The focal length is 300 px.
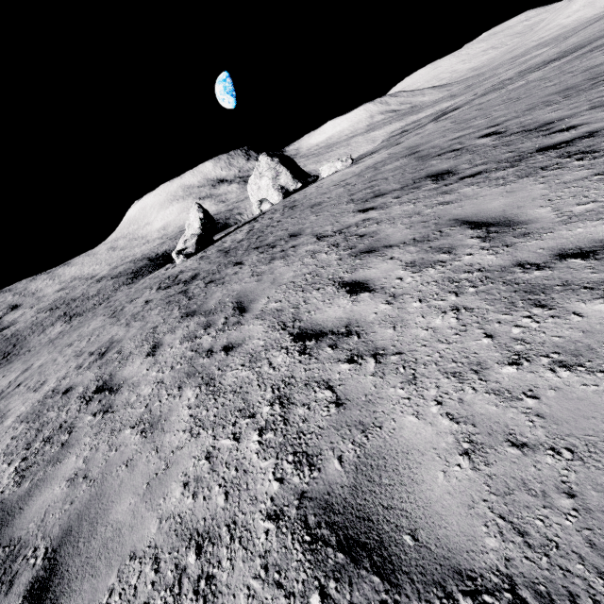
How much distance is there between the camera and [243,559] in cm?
187

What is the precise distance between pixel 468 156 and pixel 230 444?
860cm

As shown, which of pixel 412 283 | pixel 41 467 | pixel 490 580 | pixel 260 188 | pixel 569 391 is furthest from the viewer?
pixel 260 188

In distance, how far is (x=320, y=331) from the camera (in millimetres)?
3658

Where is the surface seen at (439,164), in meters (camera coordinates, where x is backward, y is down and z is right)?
(-8.39, -3.82, 3.82)

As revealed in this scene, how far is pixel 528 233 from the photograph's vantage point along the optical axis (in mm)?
3434

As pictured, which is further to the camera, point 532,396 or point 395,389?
point 395,389

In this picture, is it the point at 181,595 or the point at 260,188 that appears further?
the point at 260,188

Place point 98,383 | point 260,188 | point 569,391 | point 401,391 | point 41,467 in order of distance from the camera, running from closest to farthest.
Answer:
point 569,391
point 401,391
point 41,467
point 98,383
point 260,188

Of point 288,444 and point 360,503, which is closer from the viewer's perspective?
point 360,503

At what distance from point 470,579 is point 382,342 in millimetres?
1835

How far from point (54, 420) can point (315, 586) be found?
215 inches

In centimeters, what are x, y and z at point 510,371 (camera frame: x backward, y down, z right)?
(-212, 49, 146)

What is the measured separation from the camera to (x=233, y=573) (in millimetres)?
1830

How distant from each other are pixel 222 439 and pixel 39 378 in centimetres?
845

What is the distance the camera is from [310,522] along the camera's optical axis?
187cm

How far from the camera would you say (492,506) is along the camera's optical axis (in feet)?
5.06

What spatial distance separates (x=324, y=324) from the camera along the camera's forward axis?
3.76 m

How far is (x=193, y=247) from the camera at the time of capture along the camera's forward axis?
62.7 ft

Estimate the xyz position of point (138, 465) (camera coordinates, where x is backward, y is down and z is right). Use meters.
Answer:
(-3.10, 1.68, -1.68)

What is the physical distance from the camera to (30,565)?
260 cm

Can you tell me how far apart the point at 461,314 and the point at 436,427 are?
1213mm

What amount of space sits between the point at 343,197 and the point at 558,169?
696cm
